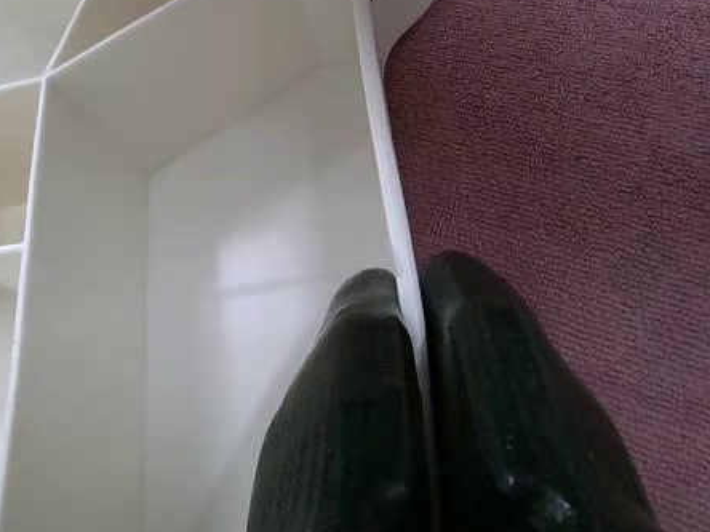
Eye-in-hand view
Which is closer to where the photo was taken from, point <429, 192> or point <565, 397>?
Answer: The nearer one is point <565, 397>.
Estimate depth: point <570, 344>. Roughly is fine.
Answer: It's 116 mm away.
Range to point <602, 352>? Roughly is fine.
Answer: About 114 mm.
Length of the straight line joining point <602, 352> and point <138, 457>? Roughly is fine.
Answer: I'd say 87 mm.
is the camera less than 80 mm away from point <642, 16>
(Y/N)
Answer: N.
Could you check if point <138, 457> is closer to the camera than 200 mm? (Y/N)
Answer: Y.
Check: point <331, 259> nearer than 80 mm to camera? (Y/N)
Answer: N.
